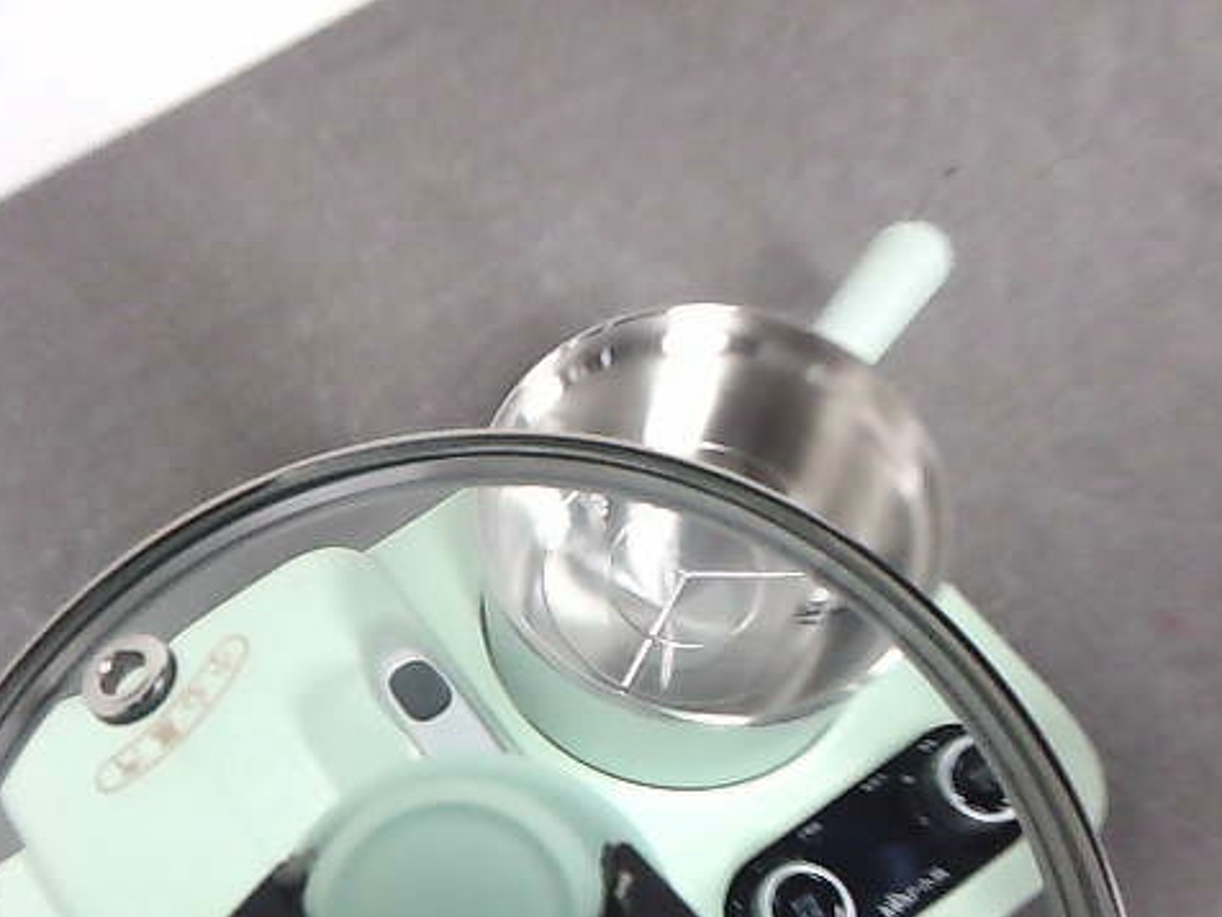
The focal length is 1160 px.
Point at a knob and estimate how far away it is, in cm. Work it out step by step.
Location: (804, 905)
Edges: (756, 913), (856, 913)
Span in the image = 856 − 756 = 100 px
Physical span ≈ 3.4 cm
Depth = focal length × physical span / span in the image = 1160 × 3.4 / 100 = 39.4 cm
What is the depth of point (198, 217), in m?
0.620
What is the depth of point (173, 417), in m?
0.573
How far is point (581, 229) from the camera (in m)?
0.608
